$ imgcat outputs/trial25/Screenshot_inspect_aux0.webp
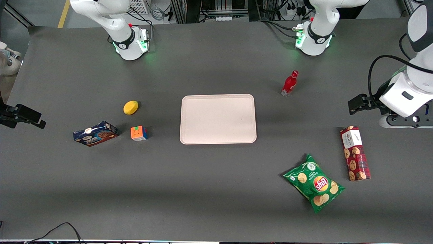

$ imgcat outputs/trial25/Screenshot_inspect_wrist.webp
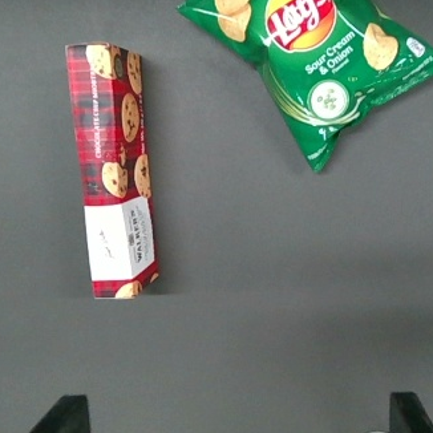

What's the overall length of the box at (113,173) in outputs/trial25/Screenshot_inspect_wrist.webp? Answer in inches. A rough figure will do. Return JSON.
{"answer_in": 9}

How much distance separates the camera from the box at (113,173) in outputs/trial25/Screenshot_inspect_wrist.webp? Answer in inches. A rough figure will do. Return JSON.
{"answer_in": 19}

